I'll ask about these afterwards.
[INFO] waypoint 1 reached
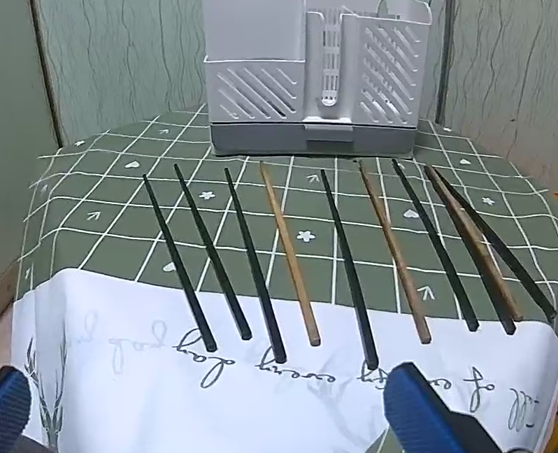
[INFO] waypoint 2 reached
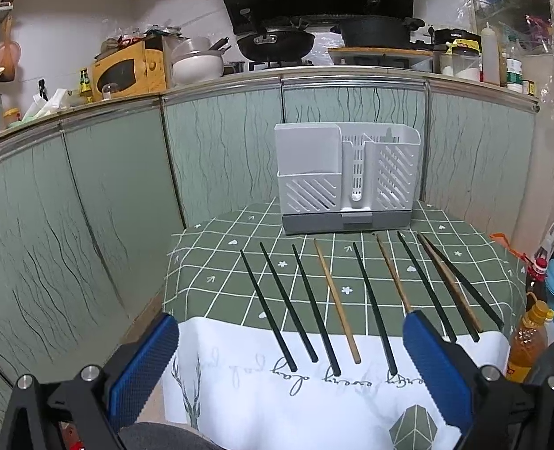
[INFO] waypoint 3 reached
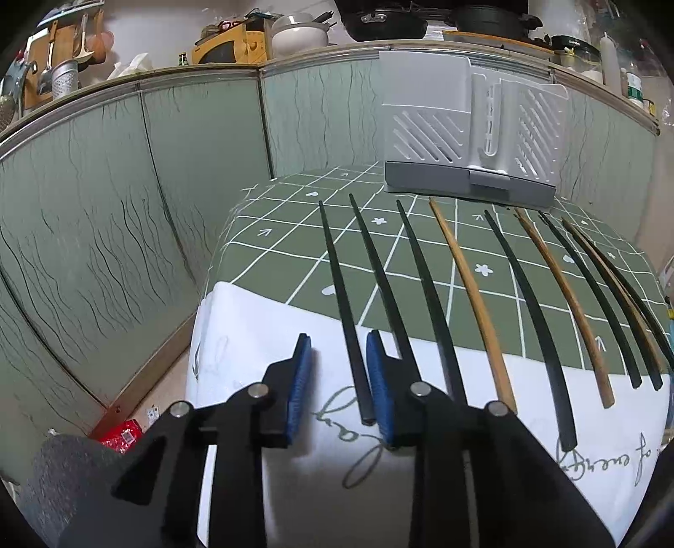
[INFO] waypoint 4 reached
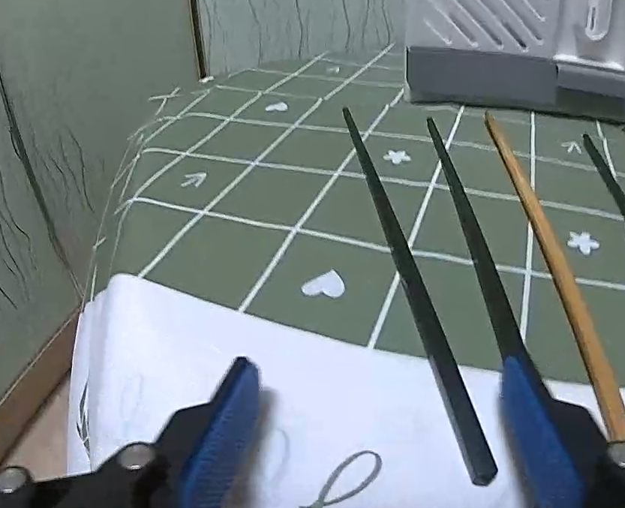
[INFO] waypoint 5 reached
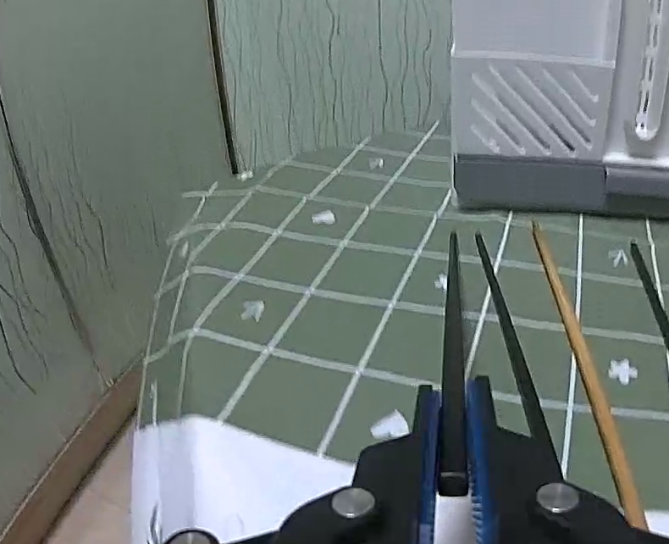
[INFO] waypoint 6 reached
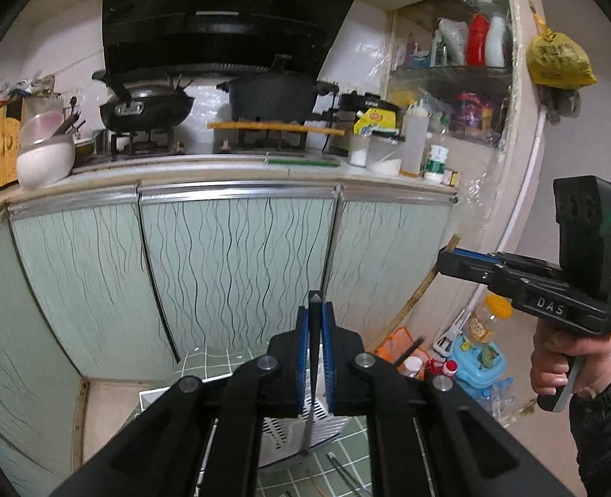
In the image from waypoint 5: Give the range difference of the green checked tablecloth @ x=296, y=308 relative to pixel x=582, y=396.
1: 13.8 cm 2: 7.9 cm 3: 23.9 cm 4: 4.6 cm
2

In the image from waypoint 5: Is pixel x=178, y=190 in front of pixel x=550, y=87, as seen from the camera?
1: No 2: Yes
1

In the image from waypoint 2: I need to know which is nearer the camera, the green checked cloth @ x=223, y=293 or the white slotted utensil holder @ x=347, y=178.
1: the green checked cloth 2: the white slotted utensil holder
1

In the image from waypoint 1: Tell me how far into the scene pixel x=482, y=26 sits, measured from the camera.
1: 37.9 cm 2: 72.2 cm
2

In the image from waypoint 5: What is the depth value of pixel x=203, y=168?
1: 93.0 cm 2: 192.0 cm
1

